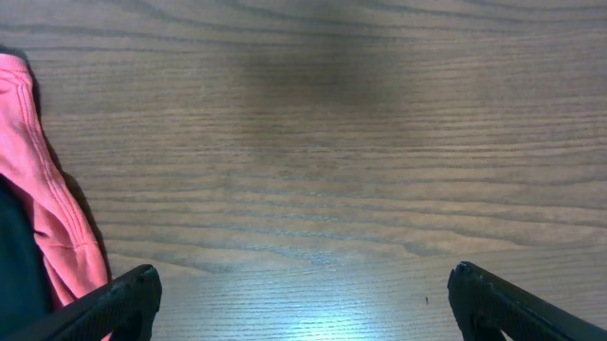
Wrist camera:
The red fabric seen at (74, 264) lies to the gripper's left.
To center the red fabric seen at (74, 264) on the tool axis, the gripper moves 18.0 cm left and 9.8 cm down.
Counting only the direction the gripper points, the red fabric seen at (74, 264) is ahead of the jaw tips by 11.0 cm.
